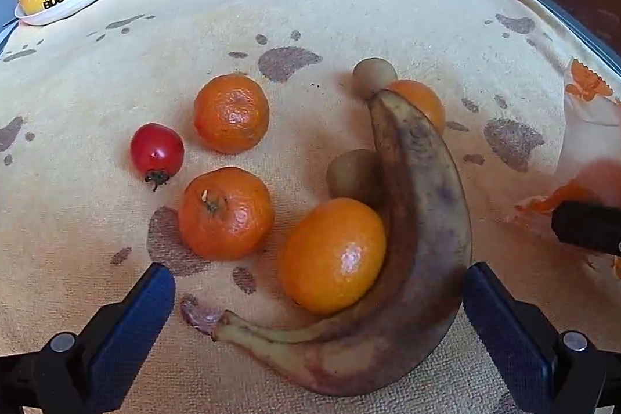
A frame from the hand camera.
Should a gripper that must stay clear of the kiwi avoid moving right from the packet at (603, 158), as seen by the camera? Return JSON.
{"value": "no"}
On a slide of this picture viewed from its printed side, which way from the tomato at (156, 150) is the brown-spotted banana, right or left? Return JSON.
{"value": "right"}
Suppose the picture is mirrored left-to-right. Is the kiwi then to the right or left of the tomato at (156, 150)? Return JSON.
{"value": "left"}
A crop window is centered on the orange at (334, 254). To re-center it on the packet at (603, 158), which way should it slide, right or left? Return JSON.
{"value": "right"}
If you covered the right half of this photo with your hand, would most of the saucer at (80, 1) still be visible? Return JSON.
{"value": "yes"}
